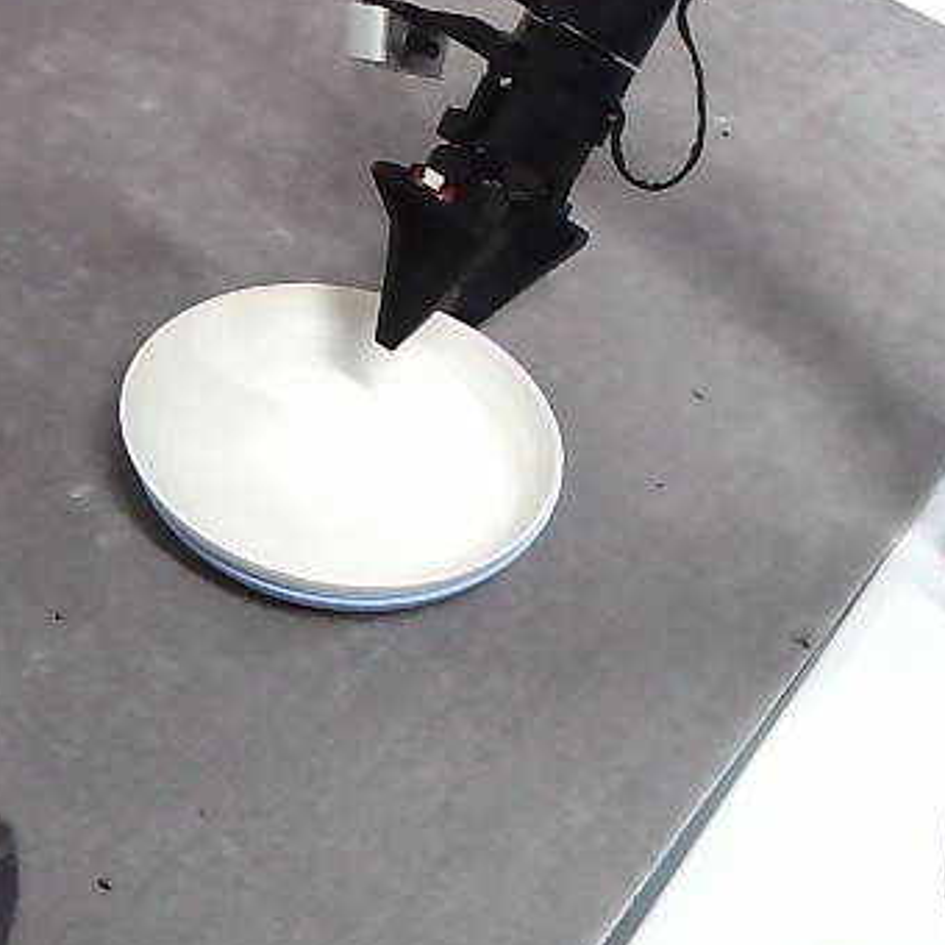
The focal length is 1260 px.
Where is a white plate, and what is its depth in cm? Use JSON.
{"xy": [340, 471], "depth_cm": 59.2}
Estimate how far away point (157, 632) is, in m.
0.53
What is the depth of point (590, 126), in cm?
57.1
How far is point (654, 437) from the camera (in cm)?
65.6
